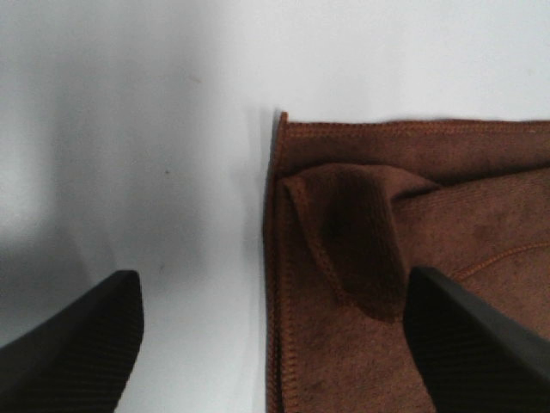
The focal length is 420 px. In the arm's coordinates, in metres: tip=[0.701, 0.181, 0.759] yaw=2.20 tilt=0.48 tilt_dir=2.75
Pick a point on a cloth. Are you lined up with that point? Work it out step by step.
Cloth: pixel (369, 202)
Spot straight below the gripper: (233, 265)
Error right in the picture ≈ 0.041 m
Error up in the picture ≈ 0.024 m
Picture right, in the arm's axes = (cos(yaw), sin(yaw)) = (cos(2.20), sin(2.20)) = (-0.589, 0.808)
Picture up, in the arm's axes = (-sin(yaw), cos(yaw)) = (-0.808, -0.589)
Move = error right × picture right + error up × picture up = 0.041 × (-0.589, 0.808) + 0.024 × (-0.808, -0.589) = (-0.044, 0.019) m
Target = tip + move = (0.701, 0.181) + (-0.044, 0.019) = (0.657, 0.200) m
Length of the move = √((-0.044)² + 0.019²) = 0.048 m
Lined up (within 0.02 m)? 0.048 ≥ 0.02, so no
